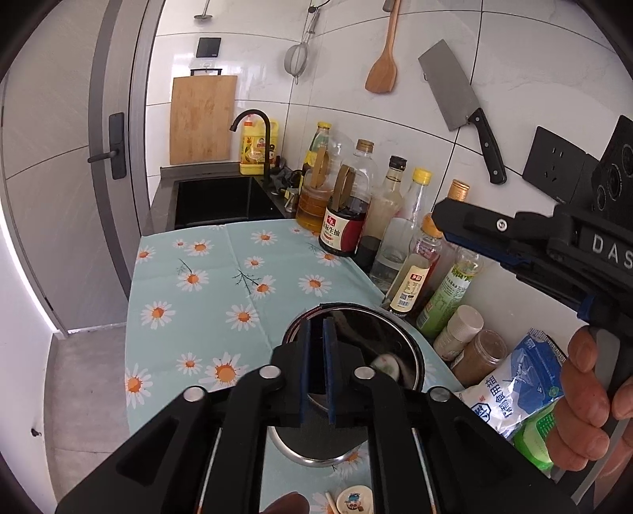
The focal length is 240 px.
Operator: please estimate depth for the surface at 356,448
(in m)
Robot: 0.228 metres.
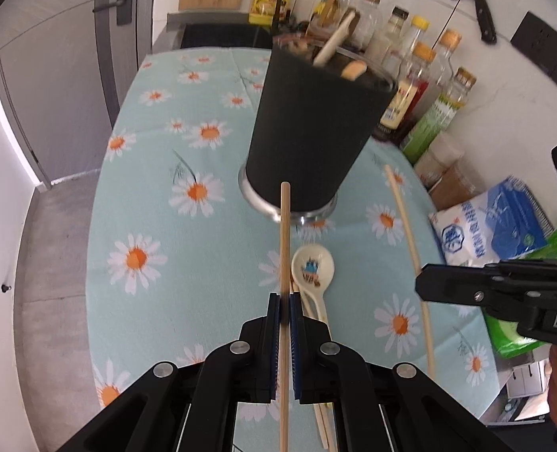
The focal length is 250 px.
Operator: please estimate depth for the surface at 99,320
(in m)
Robot: 0.165 metres.
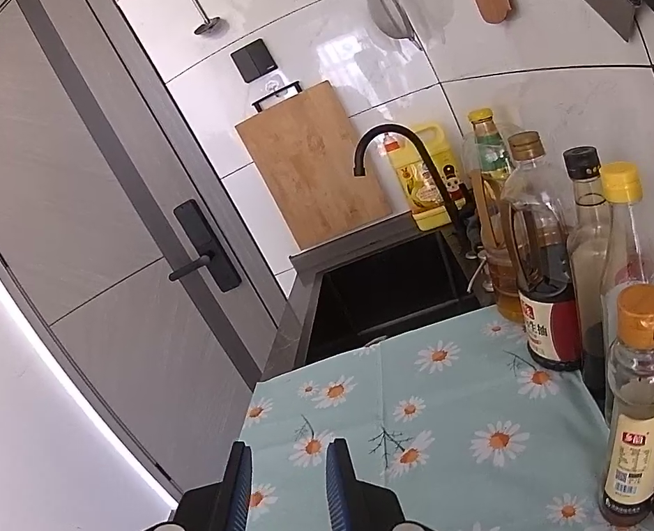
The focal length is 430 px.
Operator: please estimate depth for the surface at 198,249
(in m)
Robot: 1.155 metres.
